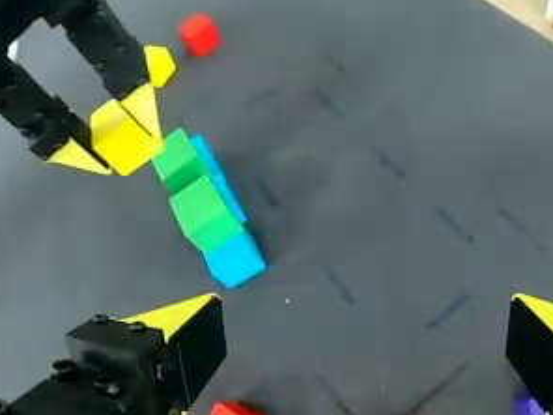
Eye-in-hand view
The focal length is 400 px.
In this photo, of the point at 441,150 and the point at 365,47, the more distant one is the point at 365,47.
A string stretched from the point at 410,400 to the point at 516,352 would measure 13 centimeters.
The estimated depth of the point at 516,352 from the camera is 9 centimeters.
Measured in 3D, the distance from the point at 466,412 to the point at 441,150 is 18 centimeters.
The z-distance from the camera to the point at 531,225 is 22 centimeters.
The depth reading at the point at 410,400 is 20 centimeters.
